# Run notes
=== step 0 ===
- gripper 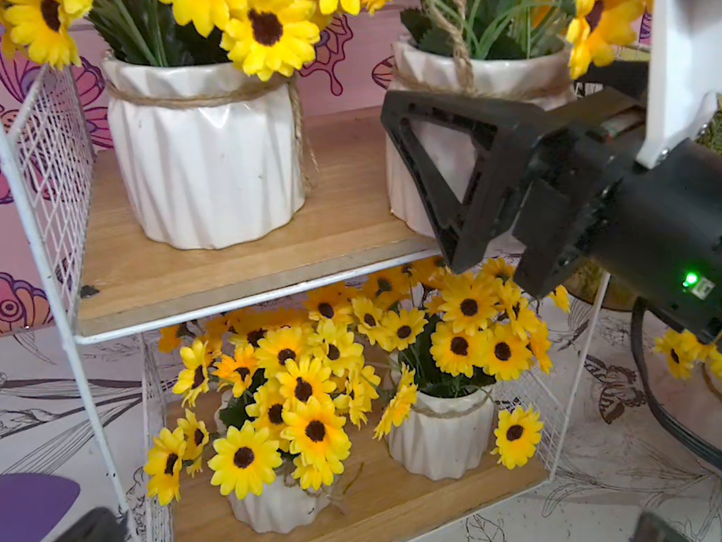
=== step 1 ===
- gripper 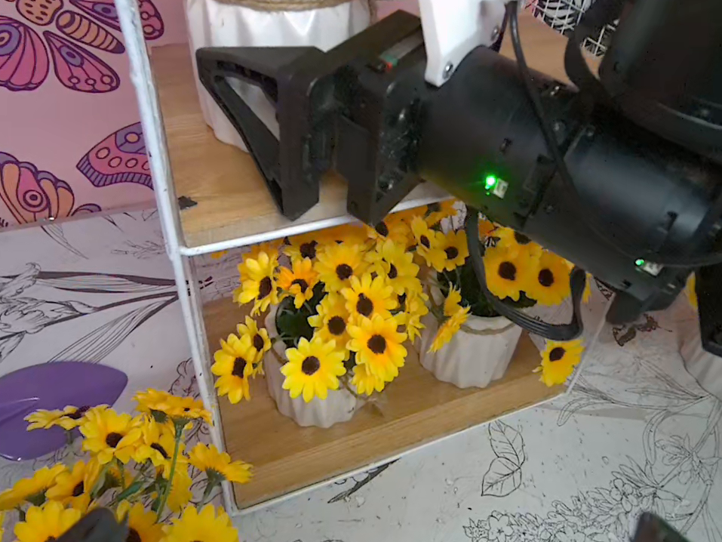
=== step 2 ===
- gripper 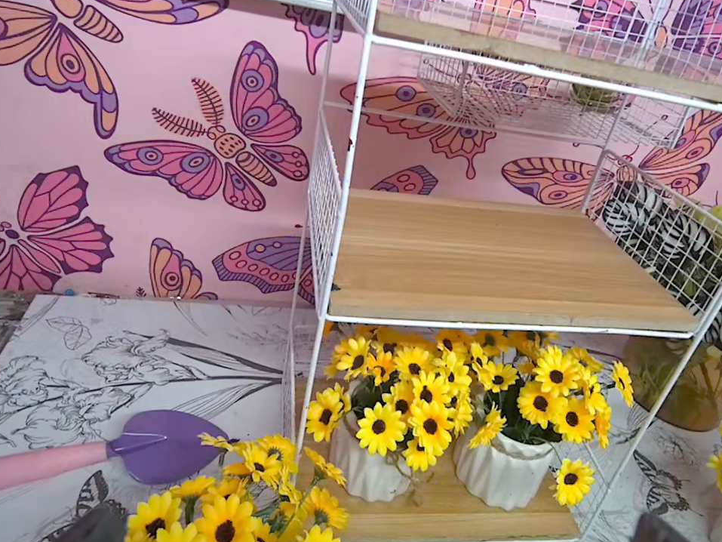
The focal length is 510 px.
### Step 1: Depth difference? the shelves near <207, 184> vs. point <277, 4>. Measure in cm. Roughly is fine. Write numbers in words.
Three centimetres

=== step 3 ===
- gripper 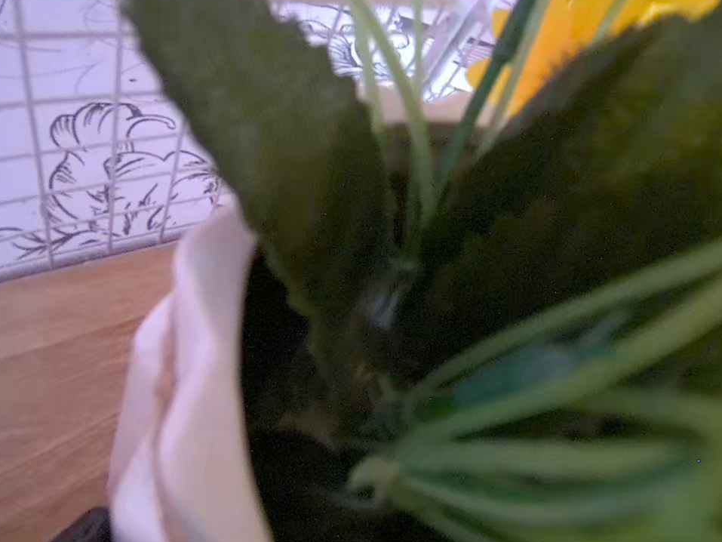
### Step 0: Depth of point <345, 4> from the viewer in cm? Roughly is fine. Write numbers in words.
Twenty centimetres

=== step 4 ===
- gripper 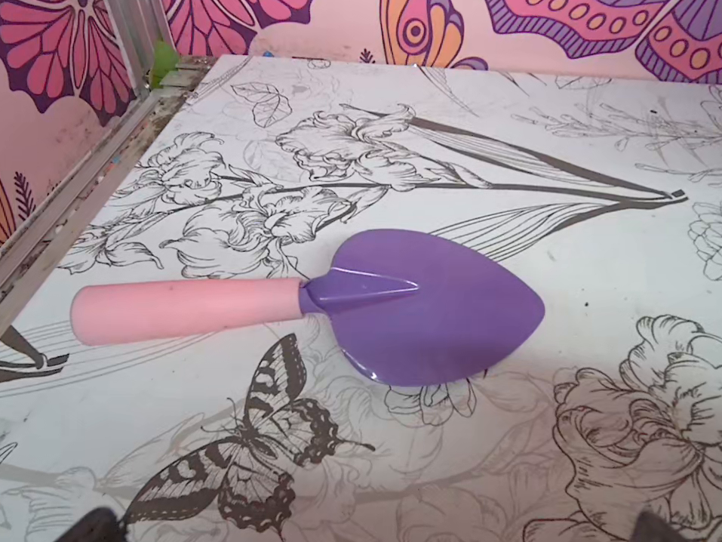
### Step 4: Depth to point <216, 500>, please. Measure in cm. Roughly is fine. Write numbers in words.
Nineteen centimetres

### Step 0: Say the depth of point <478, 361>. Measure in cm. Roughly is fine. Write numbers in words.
Thirty-four centimetres

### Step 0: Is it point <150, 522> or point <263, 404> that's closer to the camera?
Point <263, 404>

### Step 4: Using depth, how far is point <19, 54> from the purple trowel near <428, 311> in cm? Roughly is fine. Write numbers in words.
Thirty-three centimetres

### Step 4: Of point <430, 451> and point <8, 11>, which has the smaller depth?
Point <430, 451>

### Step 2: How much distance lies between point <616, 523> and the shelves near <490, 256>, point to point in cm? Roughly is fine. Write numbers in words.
Thirty-three centimetres

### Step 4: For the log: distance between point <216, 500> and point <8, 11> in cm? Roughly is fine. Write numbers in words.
Thirty-three centimetres

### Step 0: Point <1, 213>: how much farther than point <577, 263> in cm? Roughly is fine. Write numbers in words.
Thirty-five centimetres

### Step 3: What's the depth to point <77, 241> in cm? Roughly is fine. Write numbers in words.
Fourteen centimetres

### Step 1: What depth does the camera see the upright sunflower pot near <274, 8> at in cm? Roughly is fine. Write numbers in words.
Twenty centimetres

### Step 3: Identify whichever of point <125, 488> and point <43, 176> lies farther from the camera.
Point <43, 176>

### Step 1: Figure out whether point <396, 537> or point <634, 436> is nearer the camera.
Point <396, 537>

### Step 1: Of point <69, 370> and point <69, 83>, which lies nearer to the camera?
Point <69, 370>

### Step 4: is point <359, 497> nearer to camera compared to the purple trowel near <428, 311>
Yes

